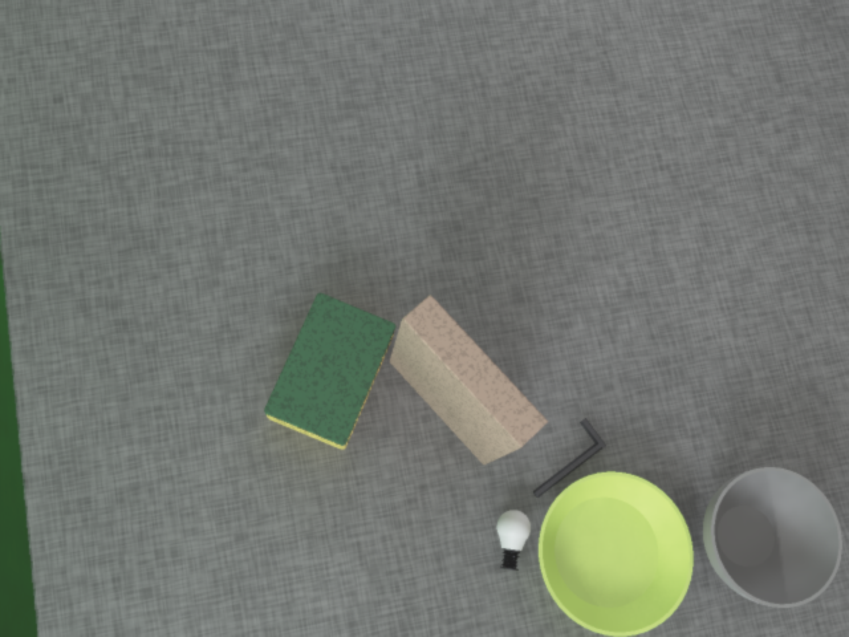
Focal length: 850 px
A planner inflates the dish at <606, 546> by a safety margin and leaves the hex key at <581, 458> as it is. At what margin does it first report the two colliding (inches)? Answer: 0.6in
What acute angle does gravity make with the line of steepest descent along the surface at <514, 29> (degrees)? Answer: 90 deg
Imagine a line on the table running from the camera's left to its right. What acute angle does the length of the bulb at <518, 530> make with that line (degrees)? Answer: 82 deg
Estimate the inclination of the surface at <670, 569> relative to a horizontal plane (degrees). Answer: 56 deg
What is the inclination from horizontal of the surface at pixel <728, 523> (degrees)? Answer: 1 deg
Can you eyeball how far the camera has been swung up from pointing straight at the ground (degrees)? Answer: 15 deg
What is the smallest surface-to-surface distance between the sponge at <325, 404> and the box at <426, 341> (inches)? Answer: 0.2in
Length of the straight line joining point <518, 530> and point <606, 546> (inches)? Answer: 2.9in
